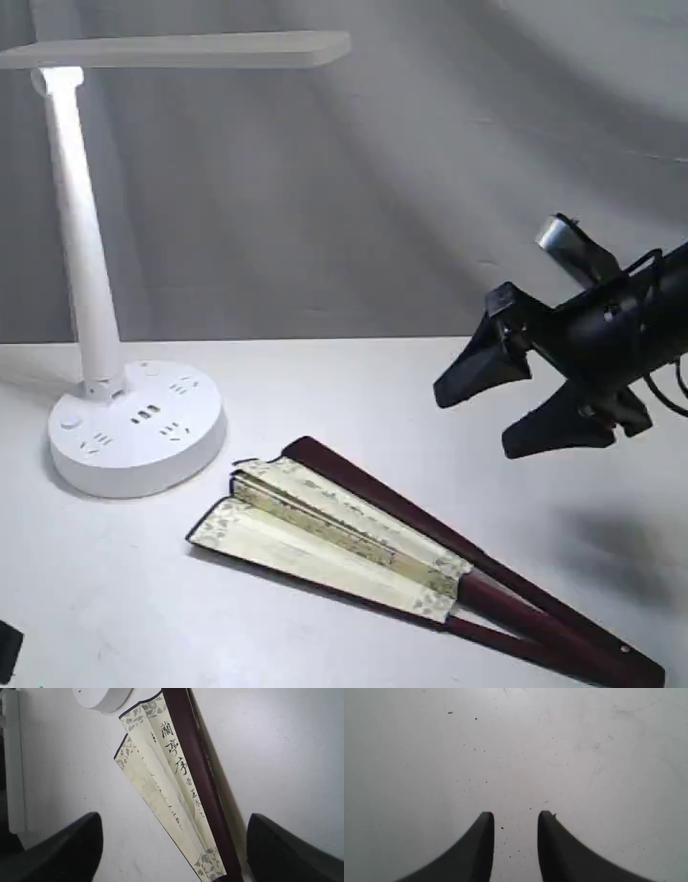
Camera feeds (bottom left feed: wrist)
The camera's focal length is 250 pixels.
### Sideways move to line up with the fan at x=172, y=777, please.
0.2 centimetres left

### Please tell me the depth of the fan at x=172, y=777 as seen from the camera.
23.6 centimetres

